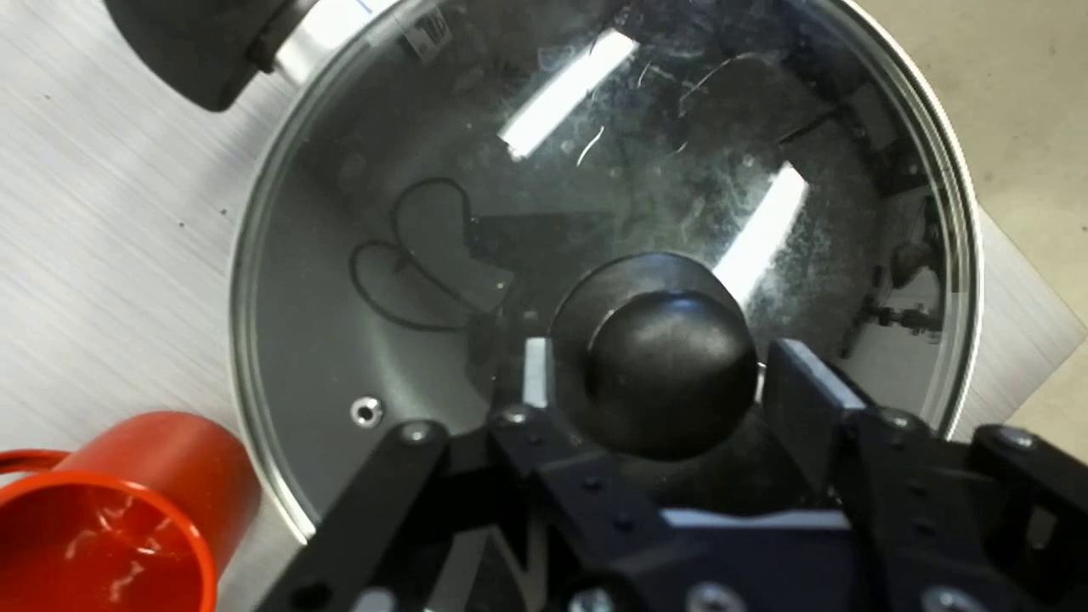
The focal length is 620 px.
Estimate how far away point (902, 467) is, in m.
0.102
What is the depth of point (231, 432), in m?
0.313
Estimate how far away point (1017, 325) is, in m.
0.363
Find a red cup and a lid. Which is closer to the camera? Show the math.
Red cup: pixel (126, 519), depth ≈ 30.9 cm
Lid: pixel (549, 160), depth ≈ 19.7 cm
Depths: 19.7 < 30.9
Closer: lid
